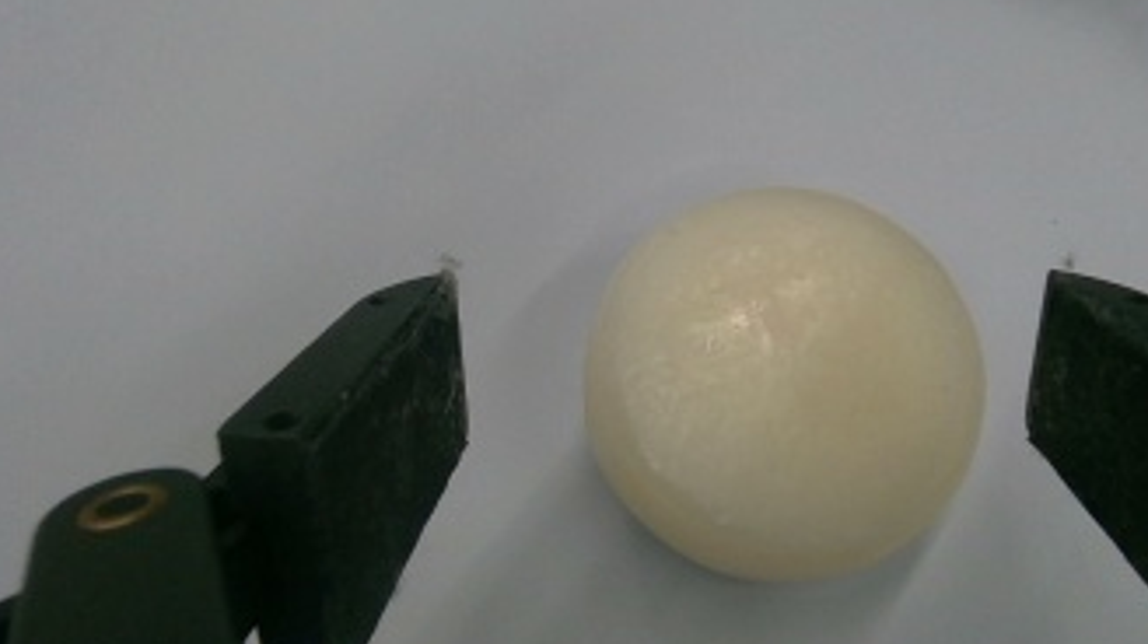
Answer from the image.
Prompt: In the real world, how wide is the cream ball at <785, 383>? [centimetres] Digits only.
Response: 6.5

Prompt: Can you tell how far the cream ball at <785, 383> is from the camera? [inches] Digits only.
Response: 4.6

